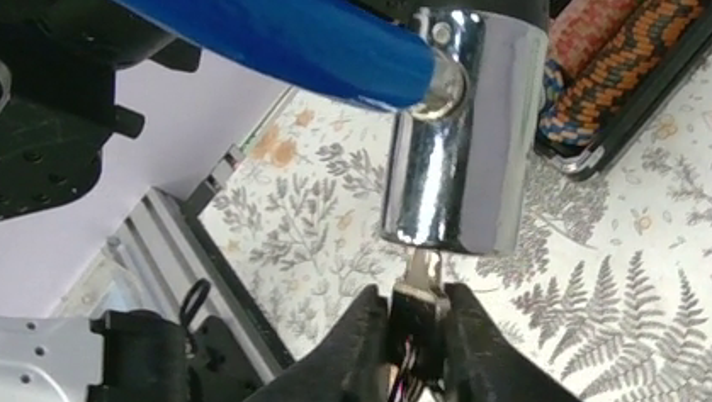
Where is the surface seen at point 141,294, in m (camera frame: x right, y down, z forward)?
(-0.207, 0.092, 0.738)

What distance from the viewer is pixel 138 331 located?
1.630 ft

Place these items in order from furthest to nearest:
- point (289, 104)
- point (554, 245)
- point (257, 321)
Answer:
1. point (289, 104)
2. point (257, 321)
3. point (554, 245)

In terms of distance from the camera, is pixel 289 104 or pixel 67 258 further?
pixel 67 258

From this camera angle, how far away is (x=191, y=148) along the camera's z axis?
81.1 centimetres

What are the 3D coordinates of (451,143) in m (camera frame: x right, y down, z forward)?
(0.015, -0.009, 0.117)

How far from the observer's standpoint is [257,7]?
7.7 centimetres

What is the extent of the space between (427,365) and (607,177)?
38.1cm

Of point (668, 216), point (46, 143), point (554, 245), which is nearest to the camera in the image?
point (46, 143)

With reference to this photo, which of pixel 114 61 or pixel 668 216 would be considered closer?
pixel 114 61

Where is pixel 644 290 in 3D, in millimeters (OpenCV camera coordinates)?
(174, 54, 428)

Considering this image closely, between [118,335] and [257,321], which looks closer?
[118,335]

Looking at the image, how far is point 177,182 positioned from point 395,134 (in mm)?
724

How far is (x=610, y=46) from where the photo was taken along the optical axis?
0.469 metres

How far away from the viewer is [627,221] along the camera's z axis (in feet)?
1.485

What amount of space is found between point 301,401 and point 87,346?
41.9cm

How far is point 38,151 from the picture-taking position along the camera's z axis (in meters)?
0.265

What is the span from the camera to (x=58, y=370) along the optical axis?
17.66 inches

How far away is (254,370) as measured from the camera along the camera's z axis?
58.9cm

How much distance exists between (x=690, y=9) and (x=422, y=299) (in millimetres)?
402

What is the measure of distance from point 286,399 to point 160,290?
66.0cm

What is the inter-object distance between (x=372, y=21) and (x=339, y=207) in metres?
0.527

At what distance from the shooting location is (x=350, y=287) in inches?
22.60
